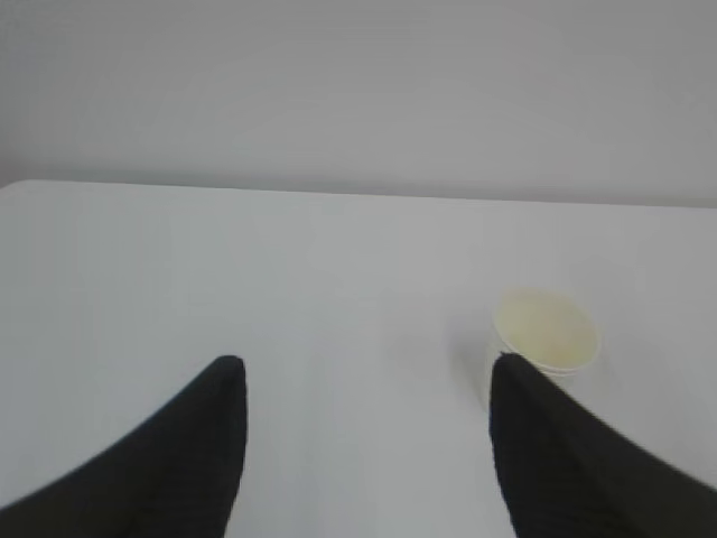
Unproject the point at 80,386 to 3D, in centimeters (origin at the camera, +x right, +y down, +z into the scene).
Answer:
(-20.0, 9.7, 39.9)

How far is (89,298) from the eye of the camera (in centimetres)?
46.1

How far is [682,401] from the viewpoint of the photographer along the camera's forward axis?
42.3cm

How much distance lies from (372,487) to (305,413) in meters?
0.070

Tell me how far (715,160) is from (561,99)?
0.640 ft

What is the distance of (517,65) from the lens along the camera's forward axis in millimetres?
509

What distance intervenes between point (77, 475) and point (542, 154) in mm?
574

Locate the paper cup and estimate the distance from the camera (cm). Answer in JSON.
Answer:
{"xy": [545, 335], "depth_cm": 38.5}

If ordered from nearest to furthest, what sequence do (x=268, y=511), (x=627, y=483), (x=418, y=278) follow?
(x=627, y=483)
(x=268, y=511)
(x=418, y=278)

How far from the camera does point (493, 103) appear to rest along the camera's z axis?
538mm

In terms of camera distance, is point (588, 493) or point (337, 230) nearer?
point (588, 493)

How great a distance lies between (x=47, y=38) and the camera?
19.46 inches

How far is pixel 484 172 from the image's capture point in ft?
1.969

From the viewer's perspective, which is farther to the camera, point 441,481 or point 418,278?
point 418,278

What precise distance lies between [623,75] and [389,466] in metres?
0.408

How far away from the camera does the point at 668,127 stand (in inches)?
21.92

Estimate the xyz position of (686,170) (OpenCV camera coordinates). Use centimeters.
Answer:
(35.2, -8.6, 59.8)

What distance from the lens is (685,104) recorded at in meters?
0.537
